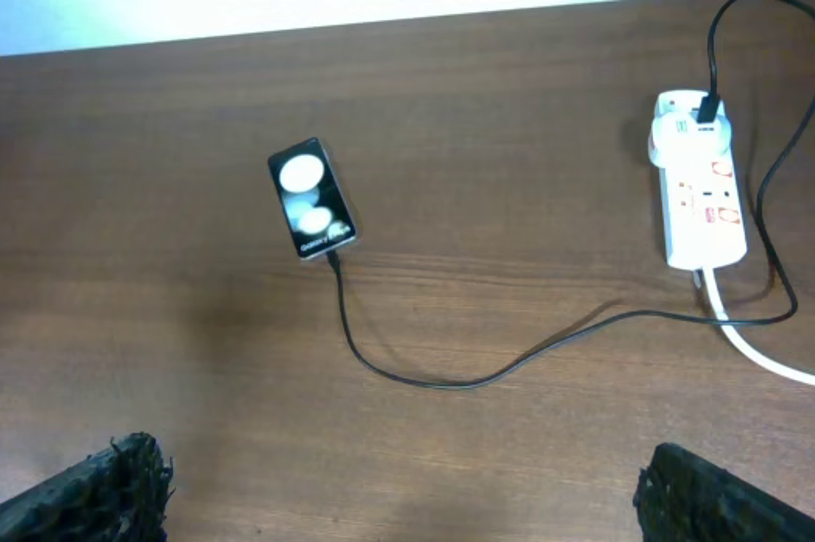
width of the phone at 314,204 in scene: 2.9 inches
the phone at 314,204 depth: 23.6 inches
